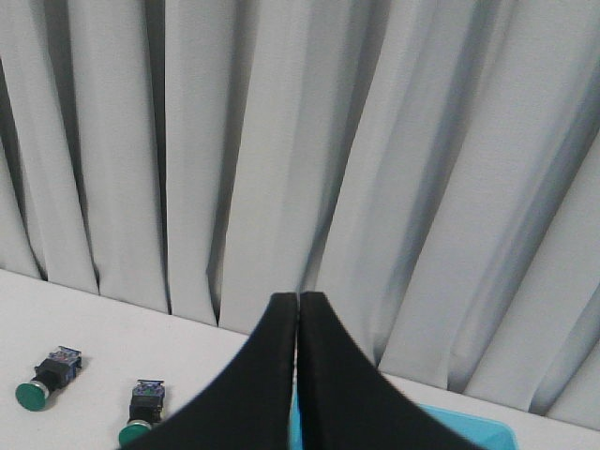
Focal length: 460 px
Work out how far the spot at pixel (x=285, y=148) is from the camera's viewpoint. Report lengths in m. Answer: 0.510 metres or so.
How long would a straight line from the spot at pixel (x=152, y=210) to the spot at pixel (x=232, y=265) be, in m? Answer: Around 0.127 metres, point to point.
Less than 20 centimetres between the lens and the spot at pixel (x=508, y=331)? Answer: no
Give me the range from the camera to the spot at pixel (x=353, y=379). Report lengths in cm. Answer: That's 7.5 centimetres.
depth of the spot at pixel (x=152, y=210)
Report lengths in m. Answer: Roughly 0.606 metres from the viewpoint.
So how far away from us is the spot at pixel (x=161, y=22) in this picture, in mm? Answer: Depth: 506 millimetres.
